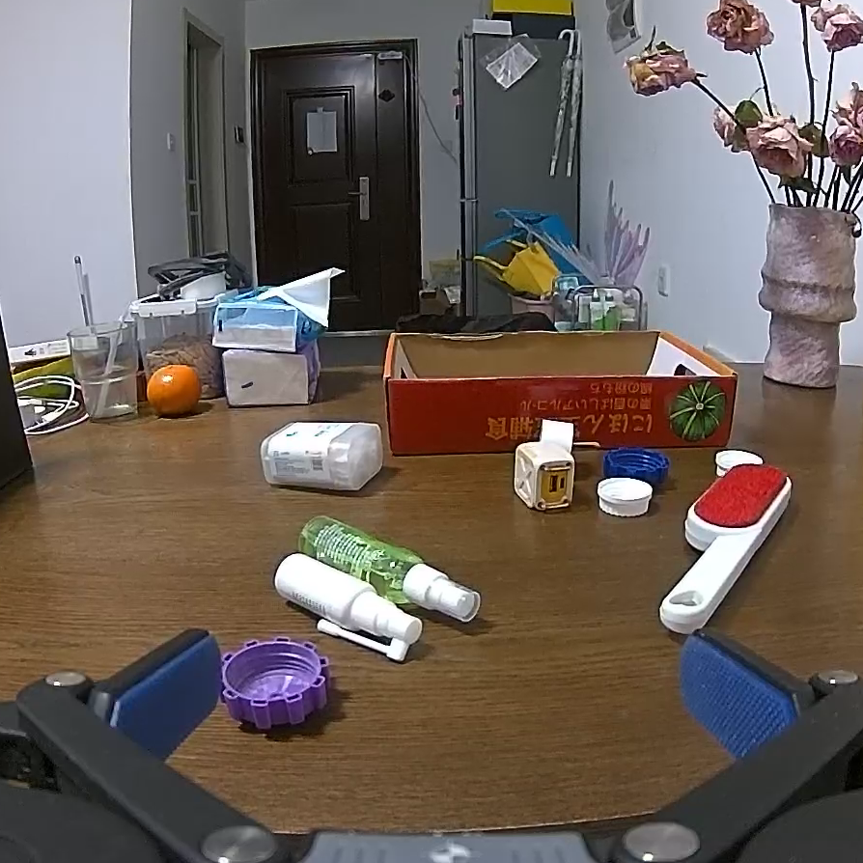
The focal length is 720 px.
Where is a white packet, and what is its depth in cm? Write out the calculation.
Location: (322, 455)
Opposite edges: (260, 457), (383, 457)
Apparent span = 383 - 260 = 123 px
Physical span ≈ 10.2 cm
Distance from the camera = focal length · physical span / apparent span = 720 · 10.2 / 123 = 59.7 cm
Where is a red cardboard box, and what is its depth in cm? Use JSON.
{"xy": [559, 403], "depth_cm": 64.0}
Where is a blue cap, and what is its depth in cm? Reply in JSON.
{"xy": [636, 466], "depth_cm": 56.5}
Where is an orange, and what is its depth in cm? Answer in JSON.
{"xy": [173, 389], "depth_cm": 77.2}
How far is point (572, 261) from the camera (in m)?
2.776
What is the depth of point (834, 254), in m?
0.808
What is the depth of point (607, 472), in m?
0.577
